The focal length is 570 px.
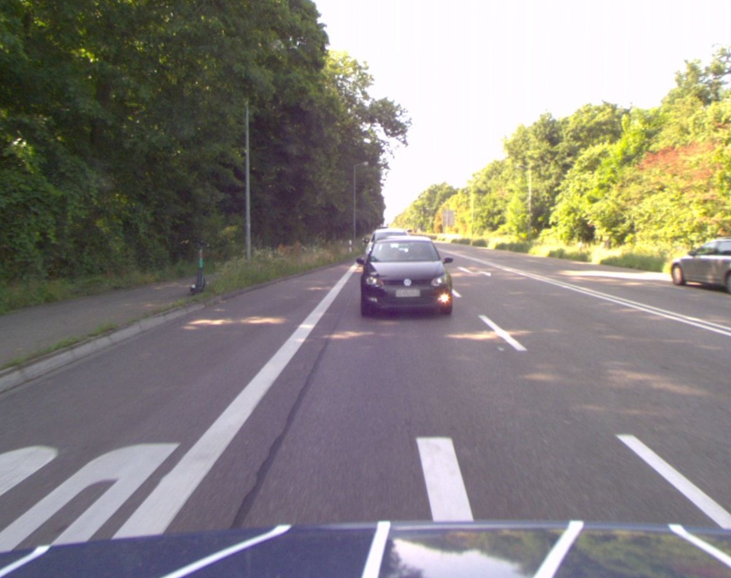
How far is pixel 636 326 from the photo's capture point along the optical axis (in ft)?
31.0

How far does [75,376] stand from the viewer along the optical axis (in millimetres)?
7291

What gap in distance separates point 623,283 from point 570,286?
3058mm

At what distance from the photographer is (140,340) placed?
9.43 m

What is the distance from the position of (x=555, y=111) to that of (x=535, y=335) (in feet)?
188

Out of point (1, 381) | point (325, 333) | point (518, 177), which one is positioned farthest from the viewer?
point (518, 177)

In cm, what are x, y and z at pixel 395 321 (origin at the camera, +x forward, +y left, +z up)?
(1034, -57, -57)

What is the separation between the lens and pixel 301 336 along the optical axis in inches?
366

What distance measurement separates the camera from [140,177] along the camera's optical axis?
1858cm

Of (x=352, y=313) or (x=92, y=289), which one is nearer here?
(x=352, y=313)

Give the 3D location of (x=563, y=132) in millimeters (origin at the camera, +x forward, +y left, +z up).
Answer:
(58873, -21248, 16779)

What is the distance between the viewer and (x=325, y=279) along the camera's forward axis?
1978 centimetres

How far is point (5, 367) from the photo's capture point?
23.1ft

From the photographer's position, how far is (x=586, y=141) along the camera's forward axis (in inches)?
2342

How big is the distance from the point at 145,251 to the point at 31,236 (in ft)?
19.1

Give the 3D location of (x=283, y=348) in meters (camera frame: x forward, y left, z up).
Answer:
(8.53, 1.19, -0.84)

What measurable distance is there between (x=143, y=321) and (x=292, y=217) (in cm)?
2467

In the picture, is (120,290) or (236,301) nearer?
(236,301)

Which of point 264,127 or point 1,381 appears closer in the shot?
point 1,381

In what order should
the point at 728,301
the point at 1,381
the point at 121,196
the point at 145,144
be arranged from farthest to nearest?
the point at 121,196, the point at 145,144, the point at 728,301, the point at 1,381

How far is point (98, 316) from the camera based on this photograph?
439 inches

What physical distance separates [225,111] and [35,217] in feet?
17.8

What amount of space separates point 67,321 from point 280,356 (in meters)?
5.11
